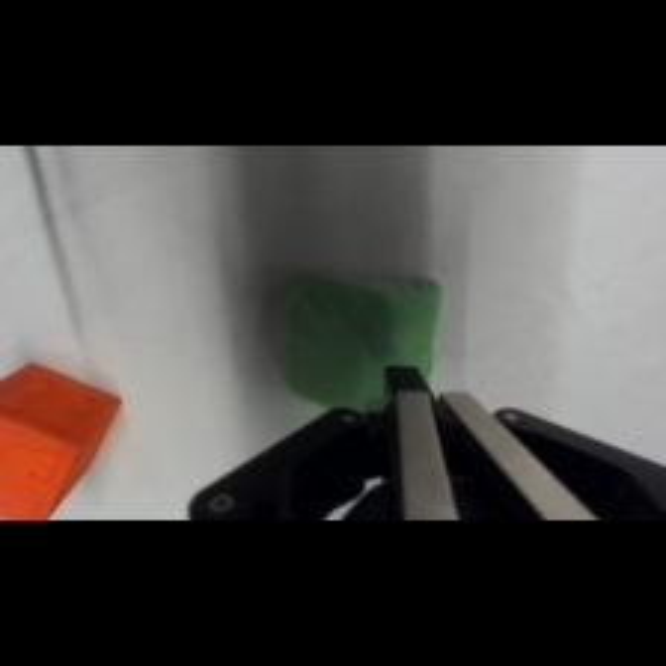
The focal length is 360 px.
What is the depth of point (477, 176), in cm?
22.2
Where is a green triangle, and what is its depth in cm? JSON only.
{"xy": [349, 334], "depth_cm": 19.4}
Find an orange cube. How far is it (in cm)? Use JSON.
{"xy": [46, 447], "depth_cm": 17.7}
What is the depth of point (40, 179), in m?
0.190
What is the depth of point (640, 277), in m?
0.258
